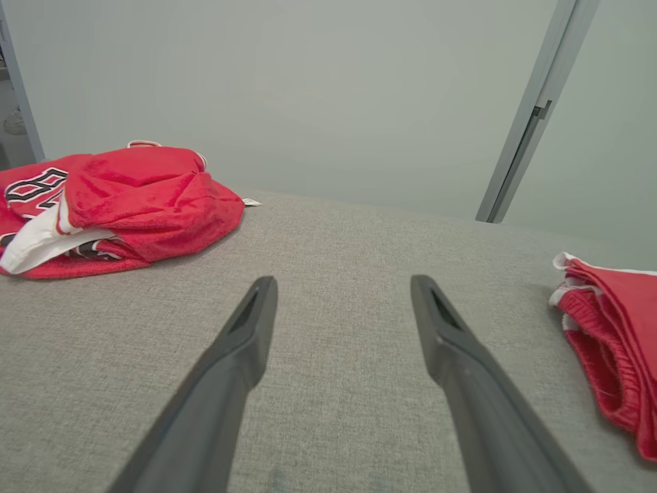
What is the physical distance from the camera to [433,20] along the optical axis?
56.8cm

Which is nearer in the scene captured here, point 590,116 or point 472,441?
point 472,441

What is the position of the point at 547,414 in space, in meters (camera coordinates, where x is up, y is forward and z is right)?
(-0.102, 0.189, 0.133)

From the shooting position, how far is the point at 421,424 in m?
0.181

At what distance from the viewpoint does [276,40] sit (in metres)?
0.611

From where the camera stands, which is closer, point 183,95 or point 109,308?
point 109,308

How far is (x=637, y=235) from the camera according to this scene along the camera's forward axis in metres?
0.719

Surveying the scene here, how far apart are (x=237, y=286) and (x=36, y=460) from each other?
5.75 inches

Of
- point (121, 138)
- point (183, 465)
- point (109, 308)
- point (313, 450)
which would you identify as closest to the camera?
point (183, 465)

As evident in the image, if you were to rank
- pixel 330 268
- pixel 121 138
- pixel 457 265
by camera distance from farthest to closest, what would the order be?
1. pixel 121 138
2. pixel 457 265
3. pixel 330 268

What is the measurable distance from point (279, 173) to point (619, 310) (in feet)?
2.109

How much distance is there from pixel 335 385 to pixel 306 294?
0.082 meters

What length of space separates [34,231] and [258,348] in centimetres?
27.1

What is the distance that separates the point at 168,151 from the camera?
366mm

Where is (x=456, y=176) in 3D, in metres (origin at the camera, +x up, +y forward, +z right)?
(0.147, 0.699, 0.268)

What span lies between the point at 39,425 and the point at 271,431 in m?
0.116

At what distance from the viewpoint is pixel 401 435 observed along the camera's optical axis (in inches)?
6.90

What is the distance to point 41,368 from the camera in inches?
7.66

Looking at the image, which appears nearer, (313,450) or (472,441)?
(472,441)

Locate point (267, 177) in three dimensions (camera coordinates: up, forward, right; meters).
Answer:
(0.148, 0.746, -0.130)

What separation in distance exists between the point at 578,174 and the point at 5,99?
2.641 meters

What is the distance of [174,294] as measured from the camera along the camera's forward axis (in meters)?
0.253

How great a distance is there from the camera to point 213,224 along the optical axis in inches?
11.79
